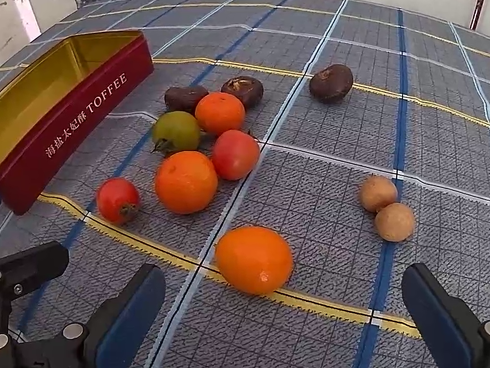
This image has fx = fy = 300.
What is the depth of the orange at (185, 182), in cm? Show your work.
True size: about 3.9 cm
Endpoints: (175, 153), (196, 212)
Apparent size = sqrt((196 - 175)^2 + (212 - 153)^2) = 63 px
Distance from the camera = focal length * true size / apparent size = 300 * 3.9 / 63 = 18.6 cm
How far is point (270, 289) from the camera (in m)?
0.144
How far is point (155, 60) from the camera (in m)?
0.336
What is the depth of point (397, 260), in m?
0.170
